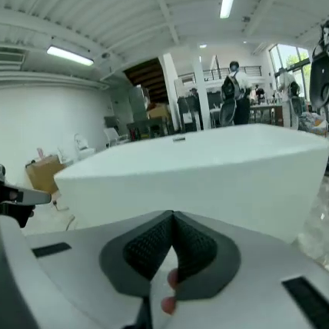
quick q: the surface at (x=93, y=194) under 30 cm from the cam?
no

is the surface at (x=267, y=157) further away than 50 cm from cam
no

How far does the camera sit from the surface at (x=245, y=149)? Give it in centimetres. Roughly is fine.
37 cm

